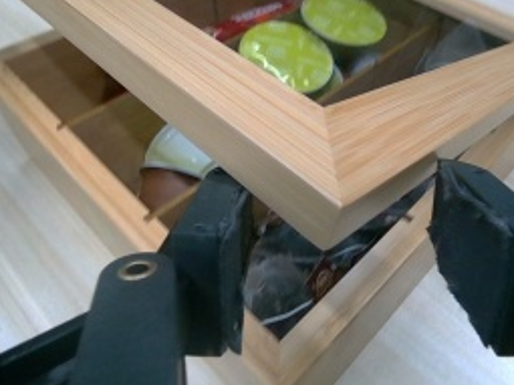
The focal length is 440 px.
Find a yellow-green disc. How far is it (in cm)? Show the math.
Position in the image: (281, 47)
Edges: (253, 28), (329, 78)
Size in the image = sqrt((329 - 253)^2 + (78 - 28)^2) = 91 px
Physical size: about 5.2 cm
Depth = focal length * physical size / size in the image = 440 * 5.2 / 91 = 25.1 cm
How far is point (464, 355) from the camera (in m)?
0.207
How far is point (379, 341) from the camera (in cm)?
21.0
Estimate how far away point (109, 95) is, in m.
0.283
